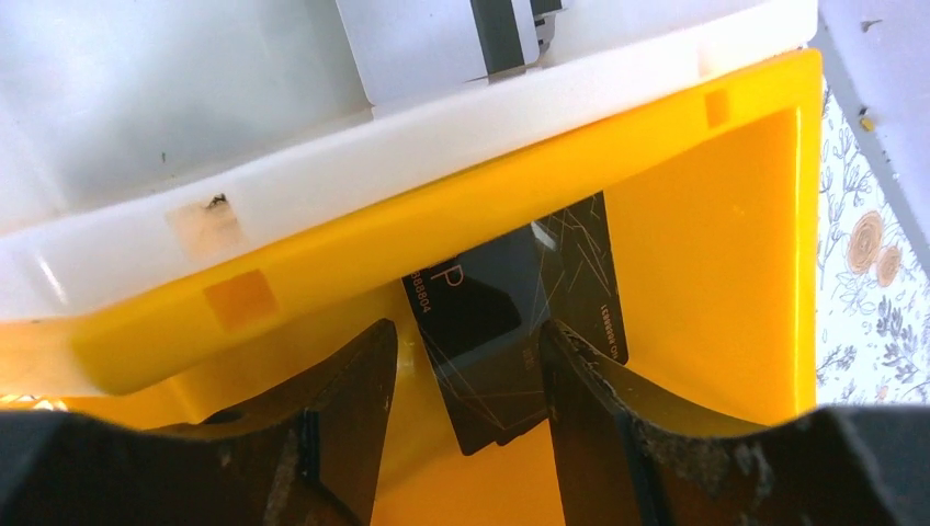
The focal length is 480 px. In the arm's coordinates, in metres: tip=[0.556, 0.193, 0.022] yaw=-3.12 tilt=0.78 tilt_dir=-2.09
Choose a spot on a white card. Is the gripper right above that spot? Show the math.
White card: at (428, 39)
Going straight down, the gripper lands at: (461, 322)
Offset right in the image: about -0.005 m
Offset up in the image: about 0.086 m
Image right, in the arm's axes = (cos(yaw), sin(yaw)) = (cos(-3.12), sin(-3.12)) = (-1.000, -0.022)
Image up, in the arm's axes = (-sin(yaw), cos(yaw)) = (0.022, -1.000)
Move = offset right * image right + offset up * image up = -0.005 * (-1.000, -0.022) + 0.086 * (0.022, -1.000) = (0.007, -0.086) m
Goal = tip + move = (0.556, 0.193) + (0.007, -0.086) = (0.563, 0.107) m
Length of the move = sqrt(0.007^2 + (-0.086)^2) = 0.086 m
Lined up (within 0.02 m)? 0.086 >= 0.02, so no
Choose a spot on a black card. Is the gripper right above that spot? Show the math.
Black card: at (495, 318)
Going straight down, the gripper lands at: (461, 322)
Offset right in the image: about 0.013 m
Offset up in the image: about 0.000 m
Image right, in the arm's axes = (cos(yaw), sin(yaw)) = (cos(-3.12), sin(-3.12)) = (-1.000, -0.022)
Image up, in the arm's axes = (-sin(yaw), cos(yaw)) = (0.022, -1.000)
Move = offset right * image right + offset up * image up = 0.013 * (-1.000, -0.022) + 0.000 * (0.022, -1.000) = (-0.013, 0.000) m
Goal = tip + move = (0.556, 0.193) + (-0.013, 0.000) = (0.543, 0.193) m
Length of the move = sqrt((-0.013)^2 + 0.000^2) = 0.013 m
Lined up (within 0.02 m)? 0.013 < 0.02, so yes
